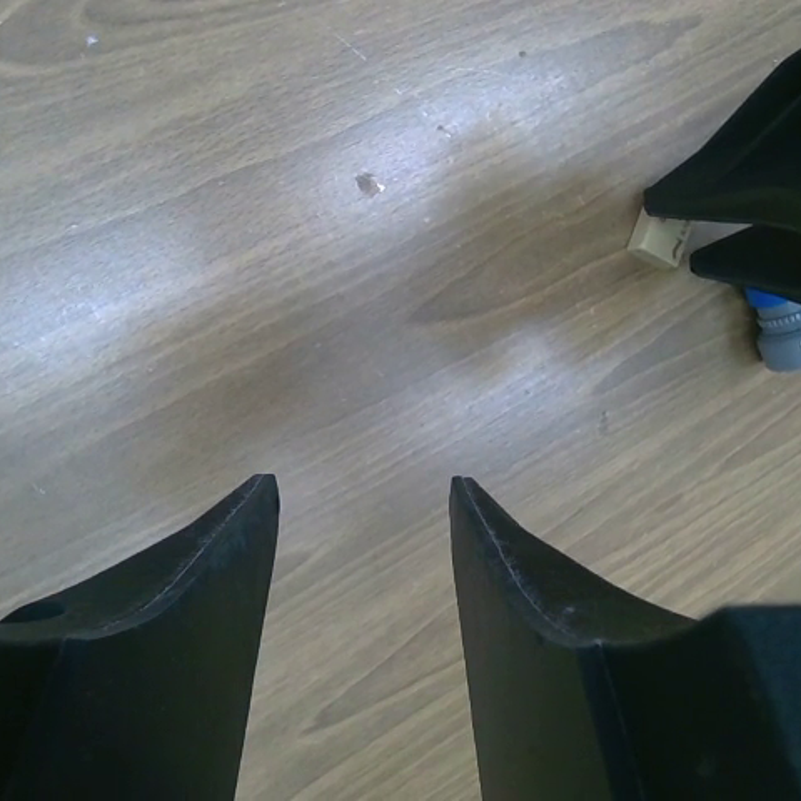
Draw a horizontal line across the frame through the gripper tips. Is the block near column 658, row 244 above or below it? above
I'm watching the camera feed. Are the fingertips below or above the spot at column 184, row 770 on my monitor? above
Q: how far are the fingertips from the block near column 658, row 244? 211 mm
